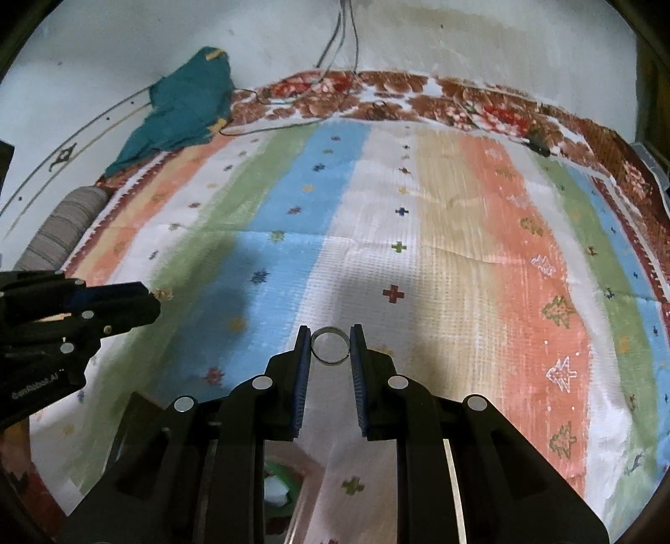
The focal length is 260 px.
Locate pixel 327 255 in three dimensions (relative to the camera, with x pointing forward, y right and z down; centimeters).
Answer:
(27.6, -0.8, -1.9)

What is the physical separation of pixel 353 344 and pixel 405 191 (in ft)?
0.928

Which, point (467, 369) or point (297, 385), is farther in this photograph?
point (467, 369)

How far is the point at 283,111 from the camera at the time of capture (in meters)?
0.623

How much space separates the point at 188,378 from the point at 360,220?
25.8 centimetres

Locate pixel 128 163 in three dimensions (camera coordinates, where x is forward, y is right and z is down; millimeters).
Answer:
(589, -679, -364)

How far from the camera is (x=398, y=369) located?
0.635 feet

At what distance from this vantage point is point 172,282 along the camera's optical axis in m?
0.276

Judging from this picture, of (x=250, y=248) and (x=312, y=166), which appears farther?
(x=312, y=166)

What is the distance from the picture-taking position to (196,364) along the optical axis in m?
0.211

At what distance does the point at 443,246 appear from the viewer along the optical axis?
265mm

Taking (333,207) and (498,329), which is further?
(333,207)

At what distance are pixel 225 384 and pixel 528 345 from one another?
0.281m

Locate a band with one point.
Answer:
[331,345]

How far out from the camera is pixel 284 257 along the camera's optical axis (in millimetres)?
284

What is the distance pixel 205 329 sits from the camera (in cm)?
23.5

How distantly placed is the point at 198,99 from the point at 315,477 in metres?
0.989

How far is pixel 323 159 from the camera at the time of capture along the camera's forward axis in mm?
421
